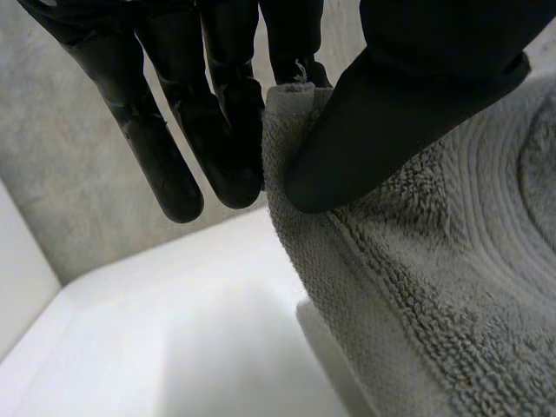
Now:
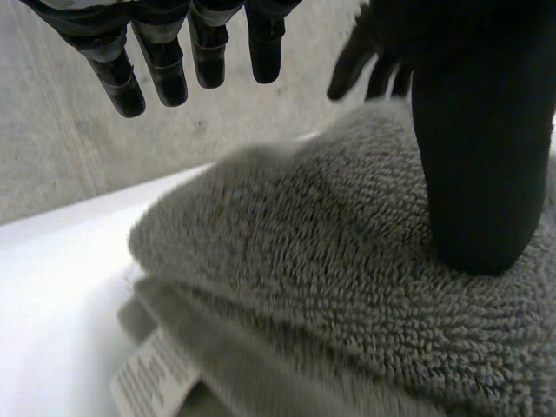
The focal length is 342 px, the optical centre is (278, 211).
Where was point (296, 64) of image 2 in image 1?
out of view
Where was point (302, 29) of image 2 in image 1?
out of view
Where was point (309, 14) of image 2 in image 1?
out of view
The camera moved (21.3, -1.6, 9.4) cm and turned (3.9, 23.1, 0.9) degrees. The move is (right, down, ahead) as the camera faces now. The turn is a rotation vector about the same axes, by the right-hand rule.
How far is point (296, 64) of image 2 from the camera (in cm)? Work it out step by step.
Same point in image 1: out of view, so can't triangulate
Estimated depth ≈ 75.3 cm
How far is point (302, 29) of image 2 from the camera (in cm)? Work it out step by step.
Same point in image 1: out of view, so can't triangulate
Estimated depth ≈ 74.5 cm
